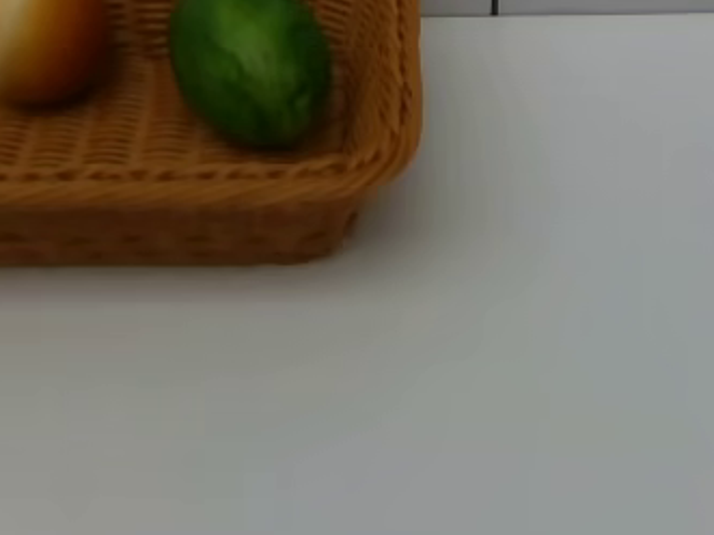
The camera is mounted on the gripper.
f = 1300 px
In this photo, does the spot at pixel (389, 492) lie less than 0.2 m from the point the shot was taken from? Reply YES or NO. NO.
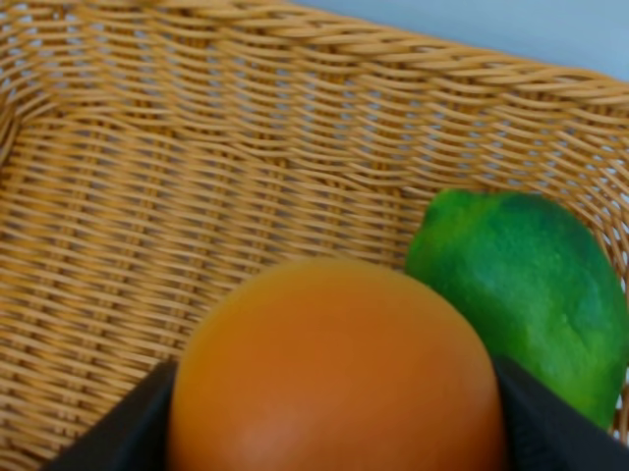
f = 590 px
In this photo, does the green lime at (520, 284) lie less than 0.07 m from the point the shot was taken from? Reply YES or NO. NO.
